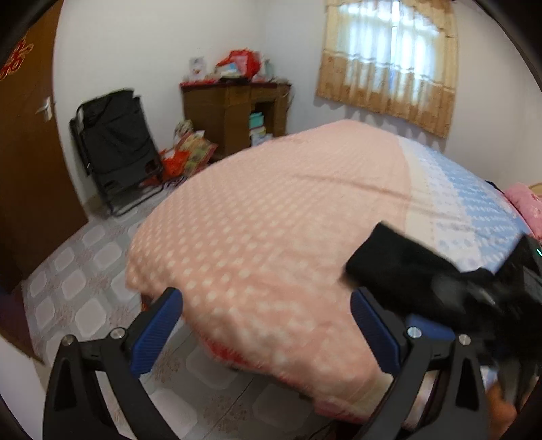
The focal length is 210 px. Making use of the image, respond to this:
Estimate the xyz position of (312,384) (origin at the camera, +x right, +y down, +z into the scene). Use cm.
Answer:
(4.1, 13.1, 13.9)

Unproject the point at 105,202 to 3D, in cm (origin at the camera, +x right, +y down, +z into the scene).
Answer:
(-113.2, -20.3, 114.6)

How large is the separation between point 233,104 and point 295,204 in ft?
5.204

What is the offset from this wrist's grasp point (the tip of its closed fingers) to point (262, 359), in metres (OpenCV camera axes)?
(-0.002, 0.079, 0.028)

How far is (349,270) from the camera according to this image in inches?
7.78

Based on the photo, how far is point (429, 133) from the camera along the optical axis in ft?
4.941

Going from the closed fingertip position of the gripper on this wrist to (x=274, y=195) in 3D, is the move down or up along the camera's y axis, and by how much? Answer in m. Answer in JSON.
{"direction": "up", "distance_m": 0.090}

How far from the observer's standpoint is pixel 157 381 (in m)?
0.534

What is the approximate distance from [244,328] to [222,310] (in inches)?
1.08

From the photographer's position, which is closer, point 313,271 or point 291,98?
point 313,271

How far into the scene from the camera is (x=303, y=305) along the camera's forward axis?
7.04 inches

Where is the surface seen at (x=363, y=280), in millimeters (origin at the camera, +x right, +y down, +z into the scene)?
(100, 50, 190)

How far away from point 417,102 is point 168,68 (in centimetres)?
240.7

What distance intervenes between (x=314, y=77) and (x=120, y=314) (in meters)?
2.708

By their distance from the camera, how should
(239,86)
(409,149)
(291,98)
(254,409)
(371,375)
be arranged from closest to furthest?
(371,375), (254,409), (409,149), (239,86), (291,98)

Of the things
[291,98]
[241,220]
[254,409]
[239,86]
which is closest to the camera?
[241,220]

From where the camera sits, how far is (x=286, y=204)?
0.300m

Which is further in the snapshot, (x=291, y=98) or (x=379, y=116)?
(x=291, y=98)

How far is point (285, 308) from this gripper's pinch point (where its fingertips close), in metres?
0.061

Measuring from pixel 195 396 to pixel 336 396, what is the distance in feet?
2.134

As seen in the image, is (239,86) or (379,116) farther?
(379,116)

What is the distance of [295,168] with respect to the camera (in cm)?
39.8

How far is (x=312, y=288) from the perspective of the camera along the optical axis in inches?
7.63

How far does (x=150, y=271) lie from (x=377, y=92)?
2401 mm

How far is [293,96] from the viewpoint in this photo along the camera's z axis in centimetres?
211.3

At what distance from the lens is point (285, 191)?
1.084 ft

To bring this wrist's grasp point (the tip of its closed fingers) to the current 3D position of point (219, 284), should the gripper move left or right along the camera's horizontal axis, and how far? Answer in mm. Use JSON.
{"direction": "left", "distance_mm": 45}
